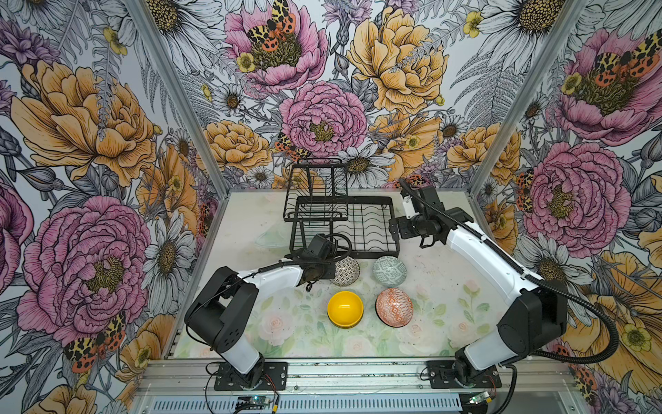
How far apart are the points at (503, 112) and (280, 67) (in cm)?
82.8
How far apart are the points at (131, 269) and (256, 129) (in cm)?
63.0
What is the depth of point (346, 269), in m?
0.956
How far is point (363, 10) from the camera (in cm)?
75.5
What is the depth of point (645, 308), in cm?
57.8
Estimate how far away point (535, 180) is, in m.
0.894
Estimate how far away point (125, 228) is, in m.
0.696
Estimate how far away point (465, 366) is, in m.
0.663
